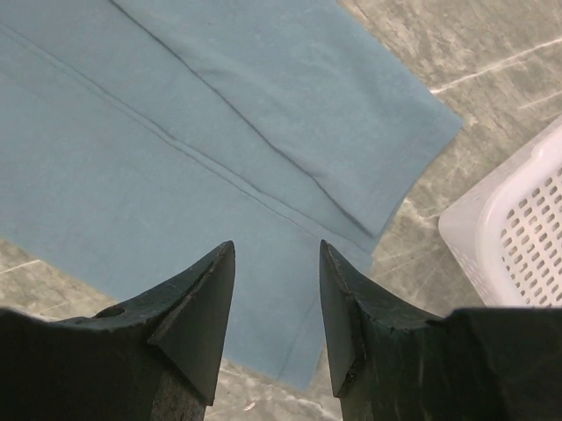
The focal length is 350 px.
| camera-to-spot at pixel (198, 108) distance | 24.8 cm. |
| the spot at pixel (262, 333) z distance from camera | 26.8 cm. |
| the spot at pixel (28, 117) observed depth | 22.8 cm. |
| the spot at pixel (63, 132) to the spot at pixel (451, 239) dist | 28.4 cm. |
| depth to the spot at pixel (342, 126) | 26.9 cm. |
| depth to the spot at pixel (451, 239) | 25.4 cm. |
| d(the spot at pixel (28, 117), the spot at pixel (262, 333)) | 22.4 cm. |
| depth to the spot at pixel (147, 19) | 23.5 cm. |
